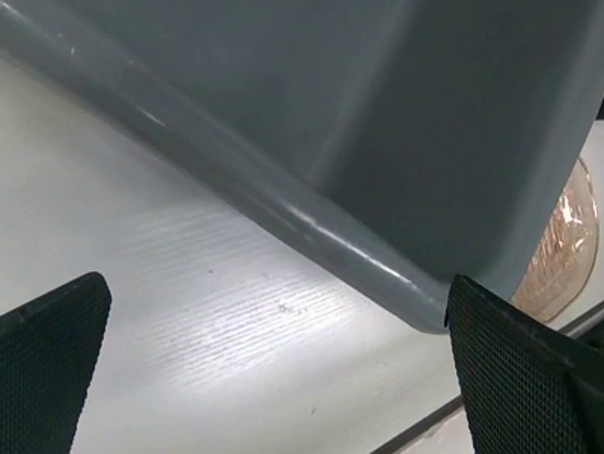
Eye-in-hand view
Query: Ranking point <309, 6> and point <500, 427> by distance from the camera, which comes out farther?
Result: Point <309, 6>.
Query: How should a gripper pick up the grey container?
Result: Grip it firmly by its raised rim and keep it level while lifting.
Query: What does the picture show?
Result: A close view of a grey plastic container on a pale surface, with a clear, shiny item partly visible behind it and dark gripper fingers at the lower corners.
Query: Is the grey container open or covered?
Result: It is open at the top, with no lid on the part in view.
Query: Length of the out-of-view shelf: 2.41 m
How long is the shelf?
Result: 2.41 m
